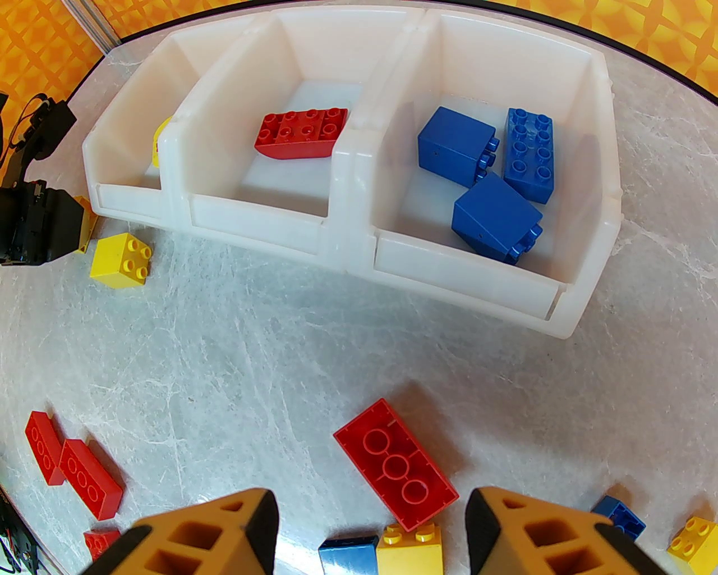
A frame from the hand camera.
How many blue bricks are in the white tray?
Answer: There are three blue bricks in the white tray.
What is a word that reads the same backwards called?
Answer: A palindrome
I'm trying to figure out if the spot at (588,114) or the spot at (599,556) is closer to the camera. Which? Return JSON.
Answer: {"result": "spot at (599,556)"}
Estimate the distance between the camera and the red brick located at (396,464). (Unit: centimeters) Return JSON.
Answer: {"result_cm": 17.4}
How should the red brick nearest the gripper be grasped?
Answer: Across its narrow sides, gently
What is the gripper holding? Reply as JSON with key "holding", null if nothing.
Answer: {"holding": null}
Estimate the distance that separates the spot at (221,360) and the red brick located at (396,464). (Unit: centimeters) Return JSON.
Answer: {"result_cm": 12.6}
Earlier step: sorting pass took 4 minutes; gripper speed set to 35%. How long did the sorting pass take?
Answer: The sorting pass took 4 minutes.
